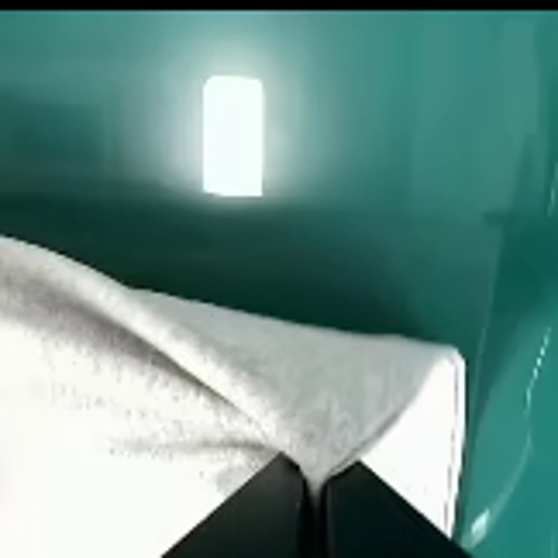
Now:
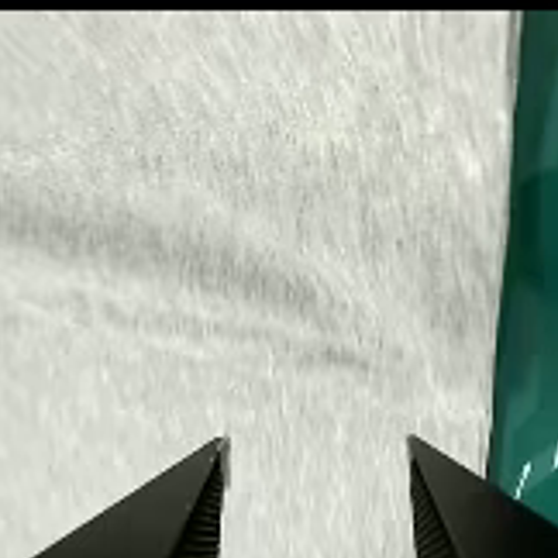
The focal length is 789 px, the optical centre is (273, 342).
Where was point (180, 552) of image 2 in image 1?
on the gripper
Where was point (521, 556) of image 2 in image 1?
on the gripper
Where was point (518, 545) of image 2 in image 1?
on the gripper
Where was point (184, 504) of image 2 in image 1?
on the gripper
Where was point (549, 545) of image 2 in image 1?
on the gripper
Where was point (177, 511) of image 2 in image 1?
on the gripper
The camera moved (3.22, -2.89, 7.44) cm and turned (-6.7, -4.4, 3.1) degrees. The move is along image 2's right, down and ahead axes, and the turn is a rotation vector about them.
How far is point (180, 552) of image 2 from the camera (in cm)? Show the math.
Match in image 1: it moves with the camera, so can't triangulate
Depth by eye: about 12.6 cm
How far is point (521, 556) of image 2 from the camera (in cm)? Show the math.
Match in image 1: it moves with the camera, so can't triangulate
Depth by eye: about 11.3 cm
